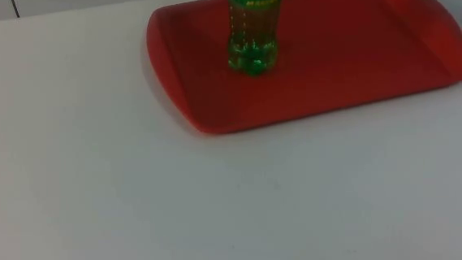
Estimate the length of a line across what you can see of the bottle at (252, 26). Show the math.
Actual size: about 5.3 cm
Opposite edges: (230, 26), (276, 26)
Size in pixels = 276 - 230 = 46 px
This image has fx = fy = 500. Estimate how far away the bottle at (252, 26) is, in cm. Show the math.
Depth = focal length * actual size / size in pixels = 500 * 5.3 / 46 = 57.6 cm
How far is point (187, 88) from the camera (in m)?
0.600
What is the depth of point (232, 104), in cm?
58.3
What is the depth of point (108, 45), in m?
0.670
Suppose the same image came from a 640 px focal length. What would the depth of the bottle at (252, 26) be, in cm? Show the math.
Depth = focal length * actual size / size in pixels = 640 * 5.3 / 46 = 73.7 cm
